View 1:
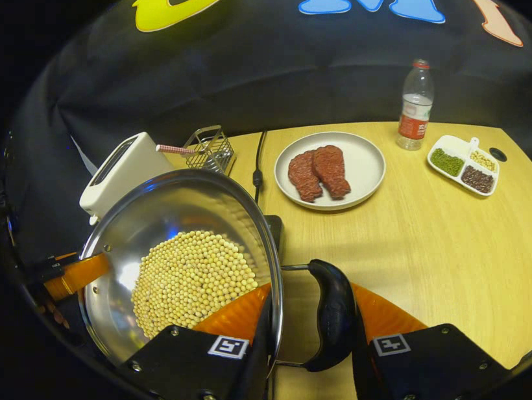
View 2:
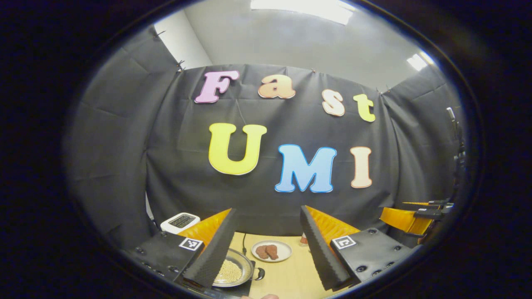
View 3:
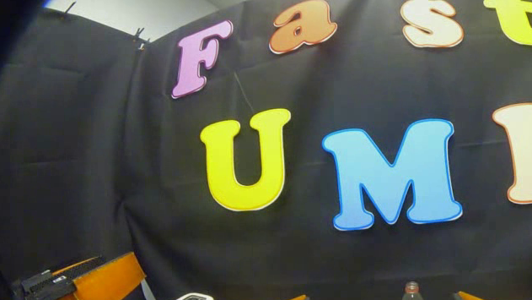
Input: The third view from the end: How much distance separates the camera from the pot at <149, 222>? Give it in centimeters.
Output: Roughly 23.6 cm.
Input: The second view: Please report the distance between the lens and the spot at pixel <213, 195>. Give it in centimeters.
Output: Its depth is about 65.7 cm.
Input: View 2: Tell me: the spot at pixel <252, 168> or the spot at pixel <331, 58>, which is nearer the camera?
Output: Looks like the spot at pixel <252, 168>.
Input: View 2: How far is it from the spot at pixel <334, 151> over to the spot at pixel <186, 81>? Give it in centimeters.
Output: Straight line: 108.8 cm.
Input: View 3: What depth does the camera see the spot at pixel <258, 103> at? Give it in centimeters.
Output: Maybe 82.0 cm.
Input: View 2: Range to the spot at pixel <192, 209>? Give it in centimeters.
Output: 65.7 cm or so.
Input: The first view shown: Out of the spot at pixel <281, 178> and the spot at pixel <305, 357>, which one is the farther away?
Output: The spot at pixel <281, 178> sits farther back.
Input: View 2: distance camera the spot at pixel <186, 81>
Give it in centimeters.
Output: Depth: 69.4 cm.
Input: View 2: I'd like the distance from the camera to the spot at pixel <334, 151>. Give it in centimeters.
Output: The camera is 62.6 cm from the spot at pixel <334, 151>.
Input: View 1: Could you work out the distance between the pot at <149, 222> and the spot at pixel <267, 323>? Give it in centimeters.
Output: Around 21.4 cm.
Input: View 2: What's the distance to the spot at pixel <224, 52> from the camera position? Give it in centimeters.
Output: Maybe 136.2 cm.
